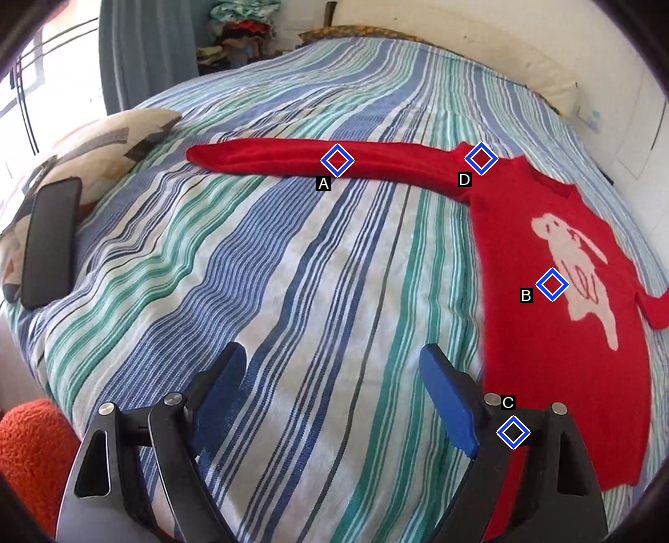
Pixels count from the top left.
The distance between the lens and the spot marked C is 2.0in.
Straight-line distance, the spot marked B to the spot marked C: 8.6in.
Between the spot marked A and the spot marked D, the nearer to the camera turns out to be the spot marked A.
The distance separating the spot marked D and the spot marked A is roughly 8.5in.
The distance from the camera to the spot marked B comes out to 7.3in.
